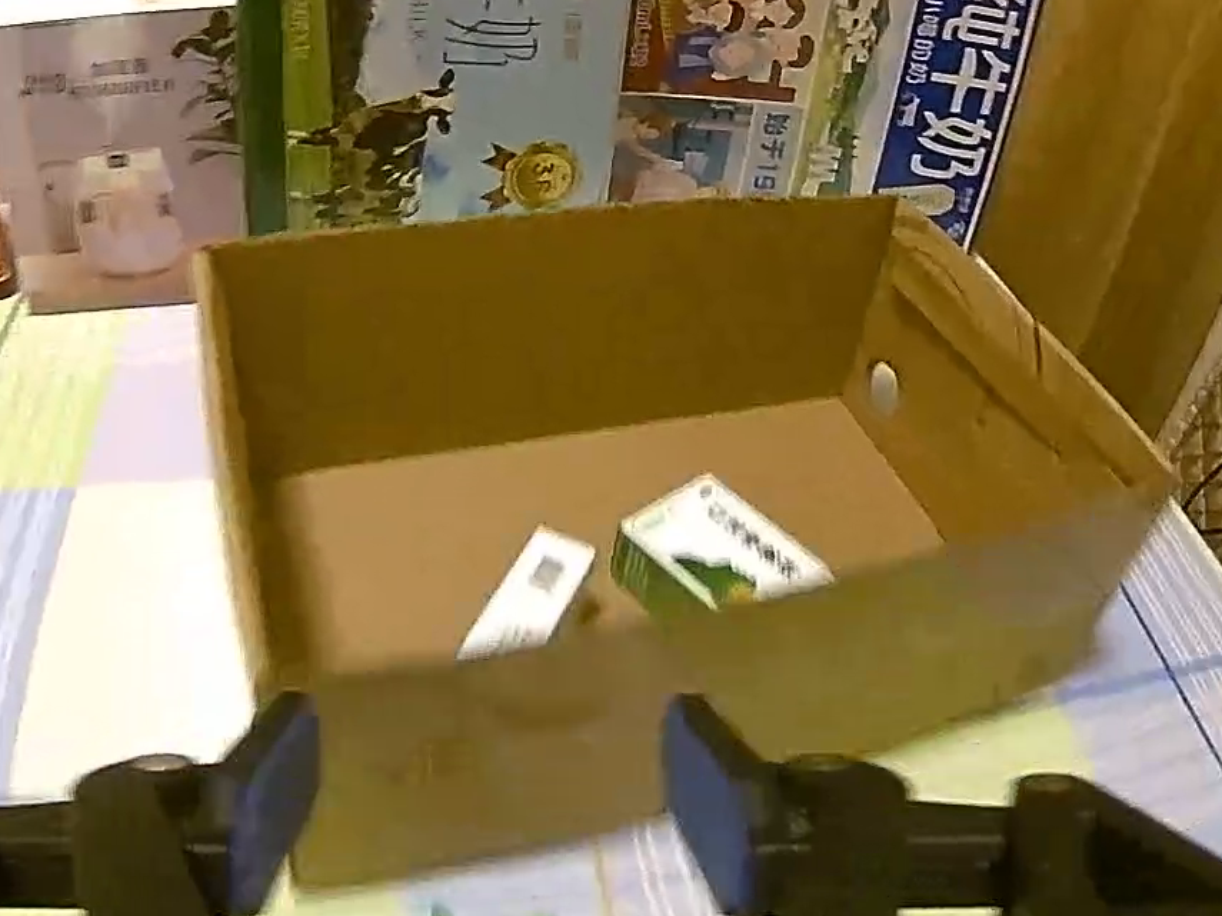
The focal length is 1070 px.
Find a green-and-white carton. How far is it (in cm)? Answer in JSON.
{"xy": [716, 550], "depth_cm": 43.9}
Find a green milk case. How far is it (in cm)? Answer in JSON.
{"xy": [438, 27], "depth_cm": 51.6}
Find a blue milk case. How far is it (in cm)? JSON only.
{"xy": [836, 50], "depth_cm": 59.3}
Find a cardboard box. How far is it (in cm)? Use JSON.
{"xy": [979, 616], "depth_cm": 34.5}
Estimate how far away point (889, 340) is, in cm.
51.7
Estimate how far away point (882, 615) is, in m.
0.32
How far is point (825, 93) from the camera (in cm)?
61.3
